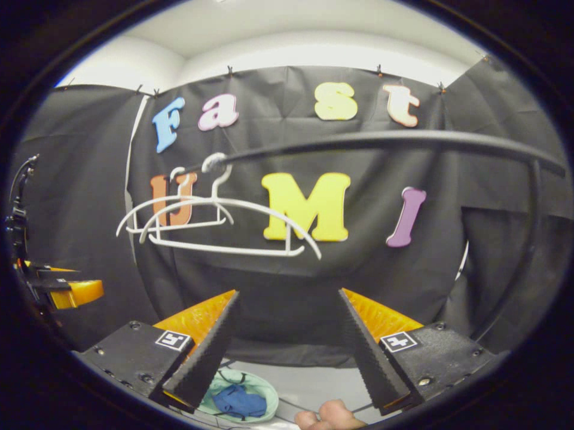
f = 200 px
point (243,332) distance to camera (metres): 0.90
point (281,267) distance to camera (metres): 0.80
point (298,360) distance to camera (metres): 0.88
point (414,282) distance to camera (metres): 0.71
